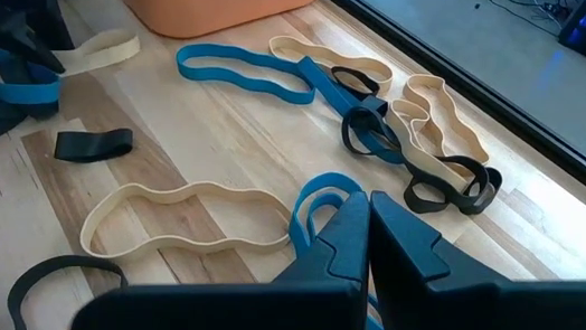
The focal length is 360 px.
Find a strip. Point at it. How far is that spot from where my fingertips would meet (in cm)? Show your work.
Where the fingertips would meet: pixel (372, 206), depth ≈ 10.9 cm
Strip: pixel (81, 145), depth ≈ 28.7 cm
Forward = object depth - fingertip depth = 28.7 - 10.9 = 17.8 cm
Right of the fingertips ≈ -21.4 cm
Down from the fingertips ≈ -1.7 cm
Straight-line distance = √(forward² + right² + down²) = √(17.8² + (-21.4)² + (-1.7)²) = 27.9 cm
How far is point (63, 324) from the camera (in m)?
0.219
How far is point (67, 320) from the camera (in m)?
0.221
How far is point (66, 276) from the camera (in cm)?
23.6
